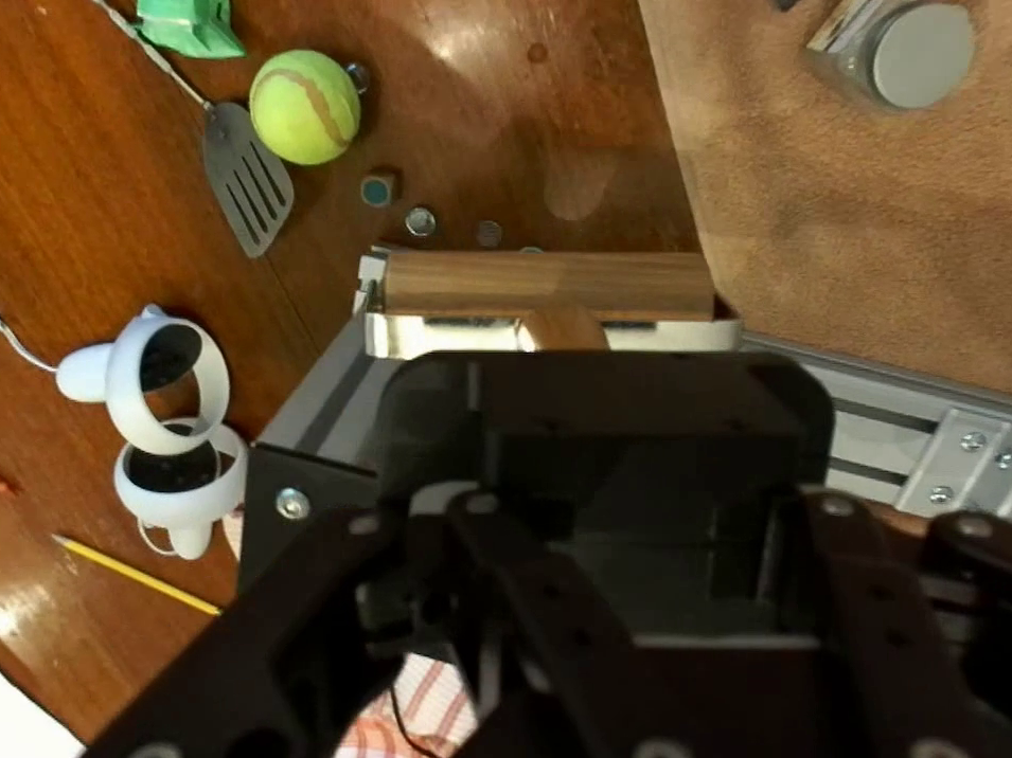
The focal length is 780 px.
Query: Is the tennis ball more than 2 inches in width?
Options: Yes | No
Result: Yes
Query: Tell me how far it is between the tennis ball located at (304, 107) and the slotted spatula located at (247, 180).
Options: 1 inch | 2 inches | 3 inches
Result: 3 inches
